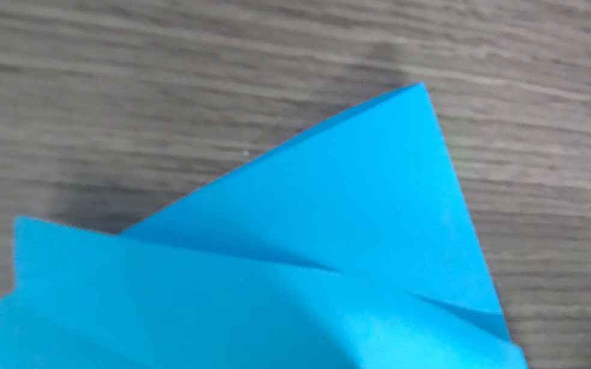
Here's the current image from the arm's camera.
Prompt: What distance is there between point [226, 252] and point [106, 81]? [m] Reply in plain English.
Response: Close to 0.034 meters.

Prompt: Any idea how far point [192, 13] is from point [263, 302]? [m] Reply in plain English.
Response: Roughly 0.051 meters.

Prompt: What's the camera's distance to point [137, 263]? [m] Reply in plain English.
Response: It's roughly 0.078 meters from the lens.

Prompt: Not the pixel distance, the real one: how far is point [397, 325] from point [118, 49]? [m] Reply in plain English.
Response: Around 0.072 meters, point to point.

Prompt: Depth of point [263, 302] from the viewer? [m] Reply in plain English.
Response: I'd estimate 0.082 meters.

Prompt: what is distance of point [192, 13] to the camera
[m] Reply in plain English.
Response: Around 0.067 meters.

